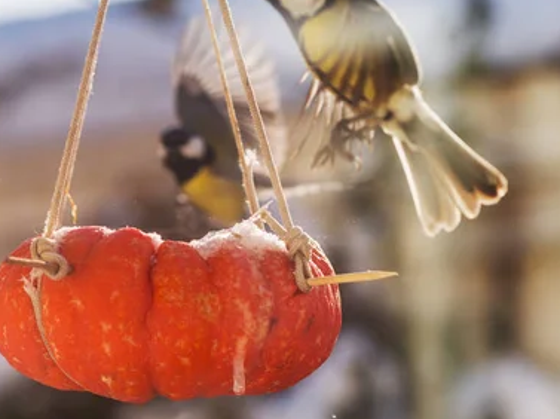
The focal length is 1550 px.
Question: Which sits further from the lens, the wooden skewer at (351, 278) or the hanging cord at (217, 49)?
Answer: The hanging cord

